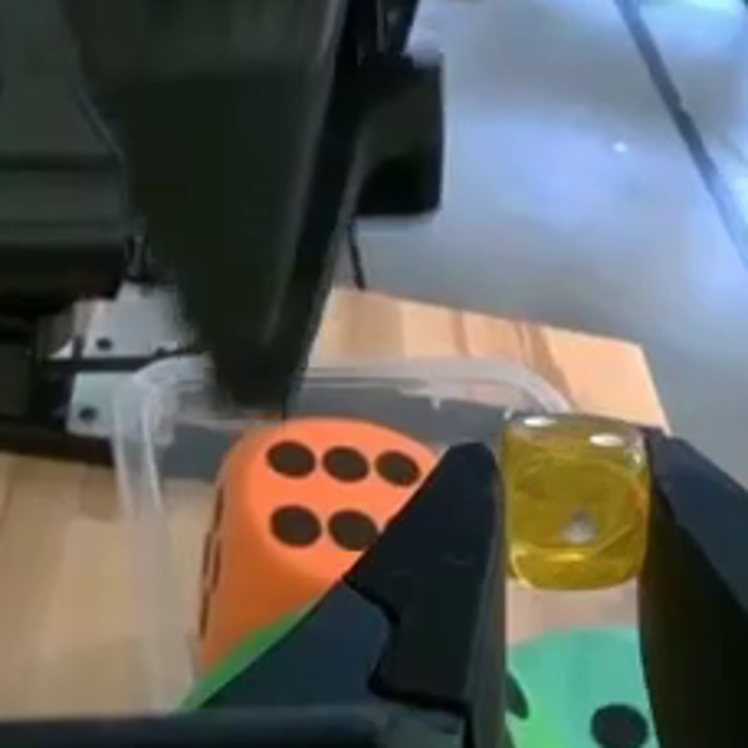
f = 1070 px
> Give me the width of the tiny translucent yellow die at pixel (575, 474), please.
Probably around 1.2 cm.
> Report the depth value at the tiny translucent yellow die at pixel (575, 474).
The depth is 9.3 cm.
